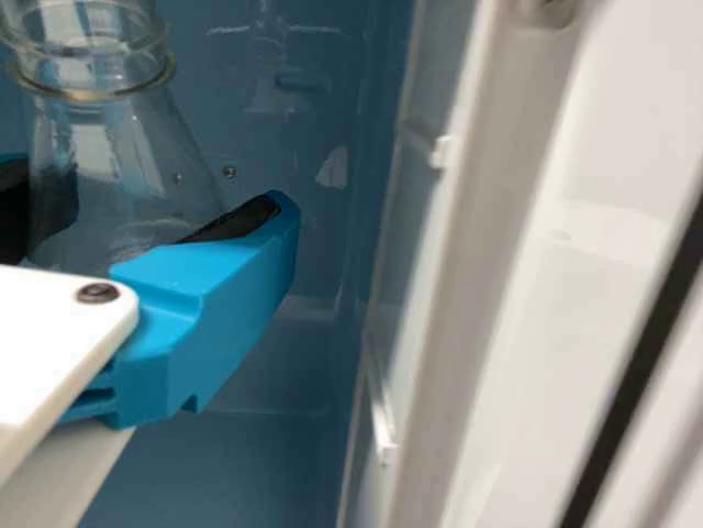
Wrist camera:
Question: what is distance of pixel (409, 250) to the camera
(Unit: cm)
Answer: 13.9

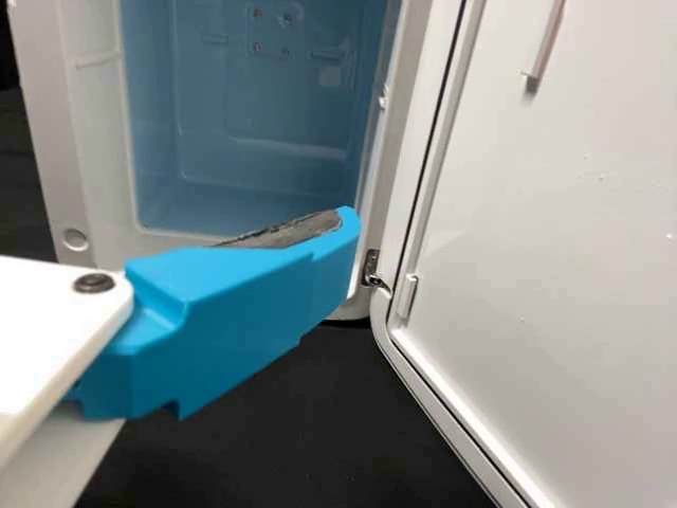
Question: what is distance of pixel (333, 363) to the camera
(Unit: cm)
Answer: 35.8

